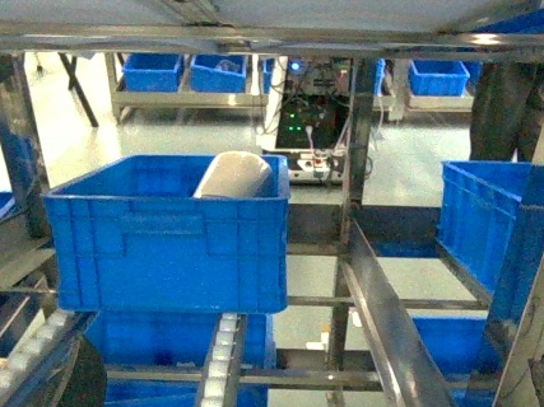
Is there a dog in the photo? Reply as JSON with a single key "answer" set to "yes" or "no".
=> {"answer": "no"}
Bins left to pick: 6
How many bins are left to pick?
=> 6 bins
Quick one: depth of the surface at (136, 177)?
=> 1033 mm.
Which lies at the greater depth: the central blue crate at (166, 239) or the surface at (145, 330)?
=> The surface at (145, 330).
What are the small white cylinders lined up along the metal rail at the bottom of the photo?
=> They look like rollers that let things slide along the rack.
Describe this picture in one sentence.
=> Blue plastic bins sit on metal racks with rollers, with more bins and some electronic equipment visible in the background.
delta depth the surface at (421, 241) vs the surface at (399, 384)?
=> 486 mm.
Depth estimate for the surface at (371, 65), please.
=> 939 mm.
